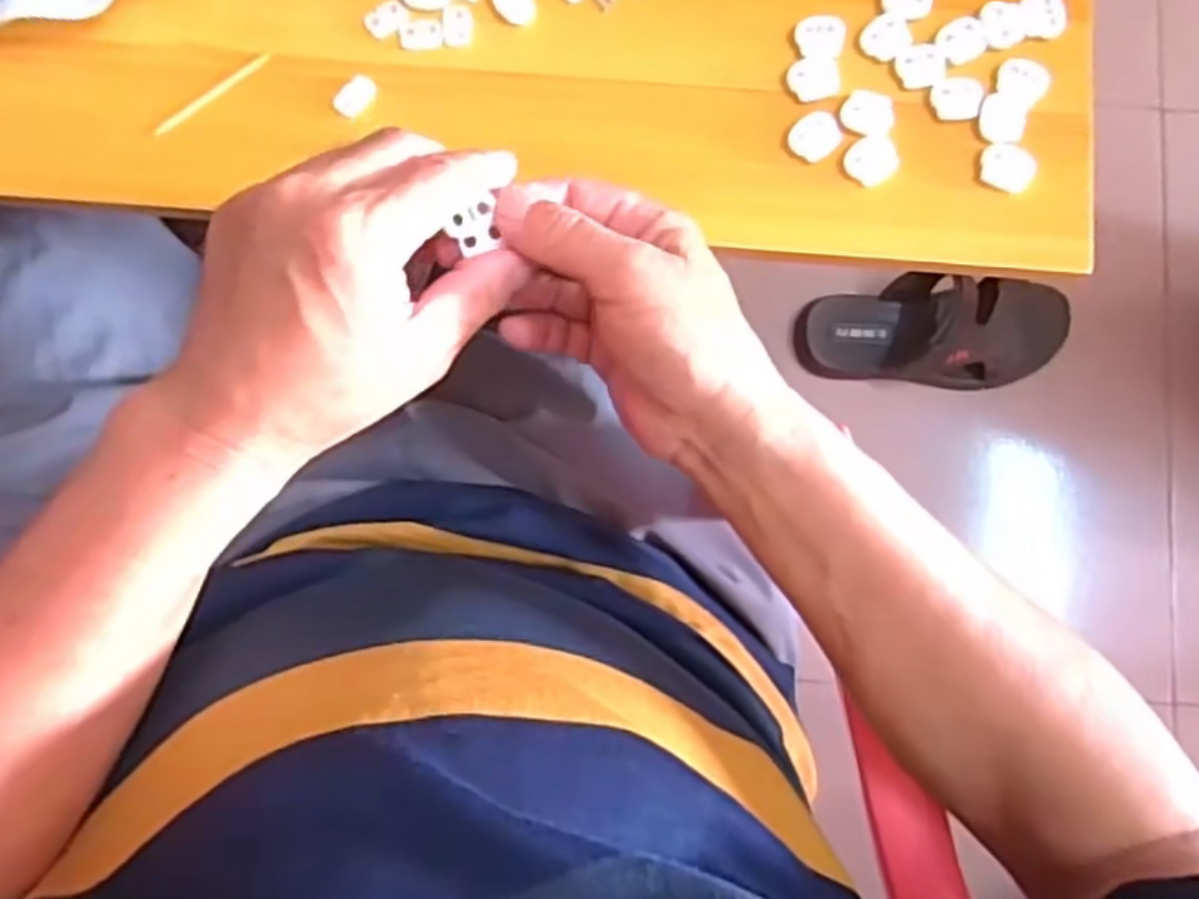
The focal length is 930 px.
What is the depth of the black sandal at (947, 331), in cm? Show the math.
Edge pixels: (794, 320), (1065, 341)
Physical size: about 25.8 cm
Apparent size = sqrt((1065 - 794)^2 + (341 - 320)^2) = 272 px
Depth = focal length * physical size / apparent size = 930 * 25.8 / 272 = 88.2 cm
